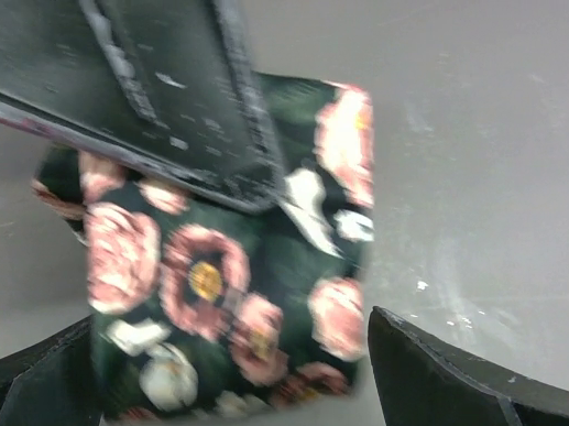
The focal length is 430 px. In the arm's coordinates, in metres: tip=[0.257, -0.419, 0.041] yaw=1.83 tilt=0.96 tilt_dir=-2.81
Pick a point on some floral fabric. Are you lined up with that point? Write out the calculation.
Floral fabric: at (228, 310)
Where the gripper would land if it went straight down: (240, 320)
Error right in the picture ≈ 0.004 m
Error up in the picture ≈ 0.004 m
Picture right, in the arm's axes = (cos(yaw), sin(yaw)) = (cos(1.83), sin(1.83)) = (-0.256, 0.967)
Picture up, in the arm's axes = (-sin(yaw), cos(yaw)) = (-0.967, -0.256)
Move = error right · picture right + error up · picture up = 0.004 · (-0.256, 0.967) + 0.004 · (-0.967, -0.256) = (-0.005, 0.003) m
Goal = tip + move = (0.257, -0.419) + (-0.005, 0.003) = (0.252, -0.416) m
Distance to move = √((-0.005)² + 0.003²) = 0.006 m
Lined up (within 0.02 m)? 0.006 < 0.02, so yes
